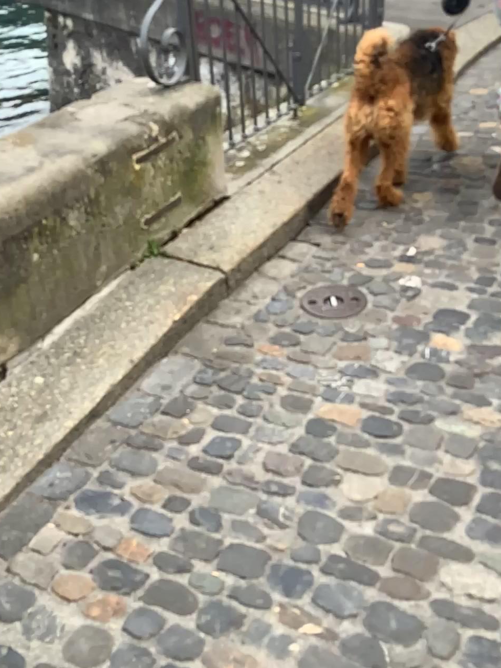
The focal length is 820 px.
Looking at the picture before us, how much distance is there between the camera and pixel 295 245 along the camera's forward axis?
3242 millimetres

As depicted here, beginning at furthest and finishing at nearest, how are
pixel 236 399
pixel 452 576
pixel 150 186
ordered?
pixel 150 186 > pixel 236 399 > pixel 452 576

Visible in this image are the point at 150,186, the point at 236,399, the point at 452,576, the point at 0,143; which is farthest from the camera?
the point at 150,186

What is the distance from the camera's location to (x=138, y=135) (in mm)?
2843

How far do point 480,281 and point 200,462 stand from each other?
4.12 ft

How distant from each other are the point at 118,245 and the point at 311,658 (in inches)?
66.1

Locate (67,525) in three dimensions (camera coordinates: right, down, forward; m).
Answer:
(-0.45, 0.47, 2.03)

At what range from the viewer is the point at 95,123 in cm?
285

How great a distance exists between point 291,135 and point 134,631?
9.16 ft

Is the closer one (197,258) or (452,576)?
(452,576)

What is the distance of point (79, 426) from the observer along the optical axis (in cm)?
233

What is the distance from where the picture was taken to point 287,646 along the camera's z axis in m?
1.70

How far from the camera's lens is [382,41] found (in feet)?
9.97

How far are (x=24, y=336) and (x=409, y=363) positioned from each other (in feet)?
3.88

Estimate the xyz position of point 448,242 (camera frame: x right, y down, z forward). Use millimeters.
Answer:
(758, -352, 3144)

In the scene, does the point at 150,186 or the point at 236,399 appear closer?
the point at 236,399

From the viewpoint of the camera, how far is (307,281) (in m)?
2.98

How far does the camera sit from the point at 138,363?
2.56 metres

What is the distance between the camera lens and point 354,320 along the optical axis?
2.72 m

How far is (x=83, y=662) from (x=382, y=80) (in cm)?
227

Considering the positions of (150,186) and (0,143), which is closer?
(0,143)

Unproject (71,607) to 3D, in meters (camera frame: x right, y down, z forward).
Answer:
(-0.39, 0.60, 1.82)

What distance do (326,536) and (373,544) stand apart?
0.36 feet
